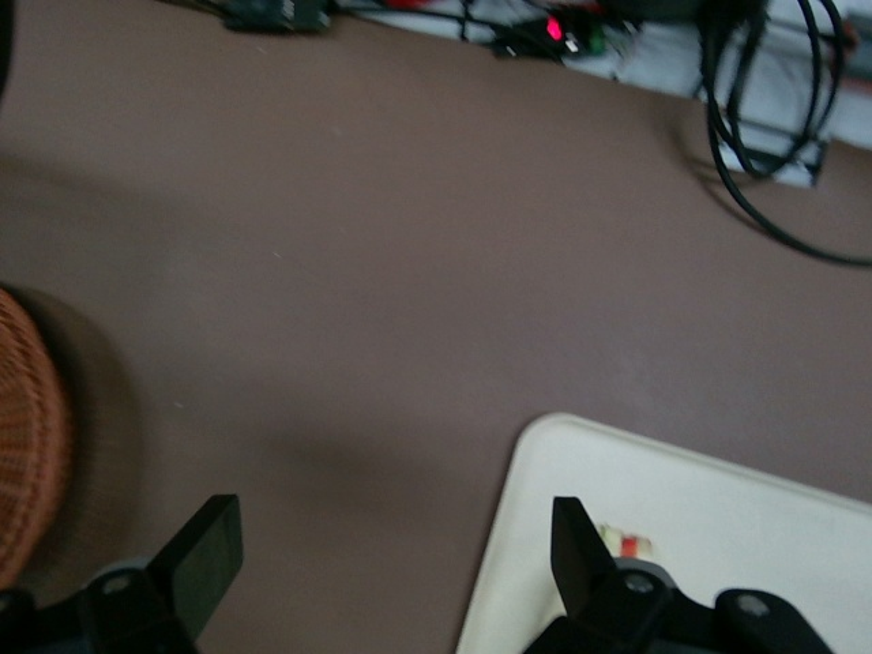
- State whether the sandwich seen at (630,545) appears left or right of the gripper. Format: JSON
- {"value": "right"}
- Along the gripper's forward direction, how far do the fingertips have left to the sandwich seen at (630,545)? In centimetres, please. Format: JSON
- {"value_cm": 19.7}
